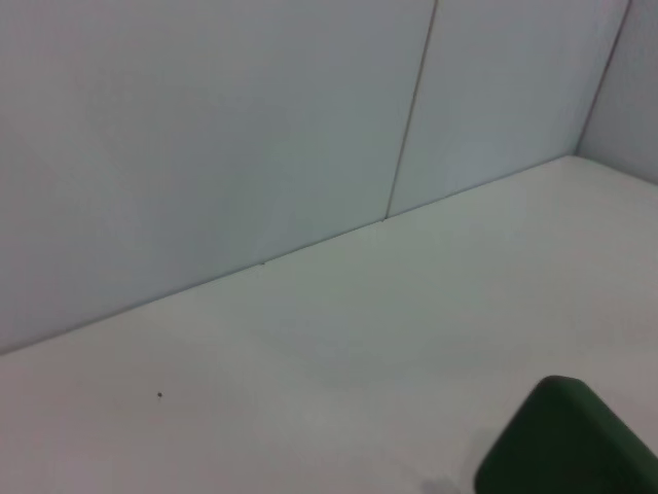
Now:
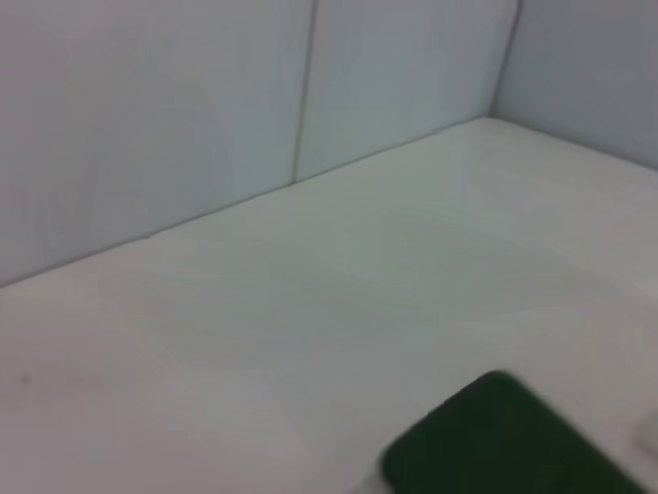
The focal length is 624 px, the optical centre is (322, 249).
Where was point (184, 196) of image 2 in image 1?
[293, 227]
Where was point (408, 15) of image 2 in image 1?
[506, 60]
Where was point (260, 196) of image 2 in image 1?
[359, 228]
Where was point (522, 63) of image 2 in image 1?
[611, 103]
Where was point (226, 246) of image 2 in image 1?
[332, 277]
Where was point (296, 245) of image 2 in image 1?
[395, 279]
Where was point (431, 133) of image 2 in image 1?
[517, 170]
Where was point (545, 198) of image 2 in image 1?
[635, 242]
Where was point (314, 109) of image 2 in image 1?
[412, 148]
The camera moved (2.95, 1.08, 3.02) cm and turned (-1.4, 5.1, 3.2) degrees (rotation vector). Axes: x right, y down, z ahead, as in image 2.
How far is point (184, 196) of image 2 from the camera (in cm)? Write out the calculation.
Match in image 1: (293, 227)
Lens distortion: small
With the camera's turn undone = (293, 227) rotated by (1.4, -5.1, -3.2) degrees = (235, 215)
Disparity in x = 235 − 184 = 51 px
Pixels from centre = 235 − 322 = -87 px
Depth = (focal length × move right − pixels from centre × move ahead) / disparity = (624 × 2.95 − (-87) × 3.02) / 51 = (1840.8 − (-262.74)) / 51 = 2103.54 / 51 = 41.2 cm
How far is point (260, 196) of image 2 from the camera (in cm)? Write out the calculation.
Match in image 1: (359, 228)
Lens distortion: small
With the camera's turn undone = (359, 228) rotated by (1.4, -5.1, -3.2) degrees = (302, 212)
Disparity in x = 302 − 260 = 42 px
Pixels from centre = 302 − 322 = -20 px
Depth = (focal length × move right − pixels from centre × move ahead) / disparity = (624 × 2.95 − (-20) × 3.02) / 42 = (1840.8 − (-60.4)) / 42 = 1901.2 / 42 = 45.3 cm
